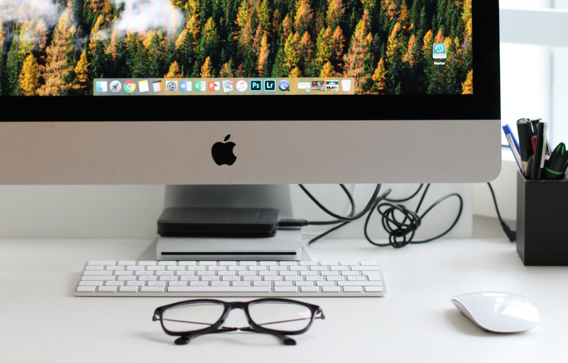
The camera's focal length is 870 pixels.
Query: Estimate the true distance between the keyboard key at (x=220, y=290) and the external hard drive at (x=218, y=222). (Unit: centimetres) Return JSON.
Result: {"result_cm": 11.3}
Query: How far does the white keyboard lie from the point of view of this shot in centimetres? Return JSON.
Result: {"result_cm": 77.7}
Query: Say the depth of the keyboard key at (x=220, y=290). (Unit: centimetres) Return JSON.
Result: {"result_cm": 76.2}
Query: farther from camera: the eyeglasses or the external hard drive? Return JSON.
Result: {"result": "external hard drive"}
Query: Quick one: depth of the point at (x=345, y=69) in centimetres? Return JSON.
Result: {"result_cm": 80.2}
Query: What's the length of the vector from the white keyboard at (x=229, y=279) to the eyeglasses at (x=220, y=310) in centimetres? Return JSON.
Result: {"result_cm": 4.6}
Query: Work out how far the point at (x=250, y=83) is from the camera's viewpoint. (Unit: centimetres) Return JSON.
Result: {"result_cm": 80.7}
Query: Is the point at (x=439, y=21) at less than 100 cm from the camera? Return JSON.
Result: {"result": true}
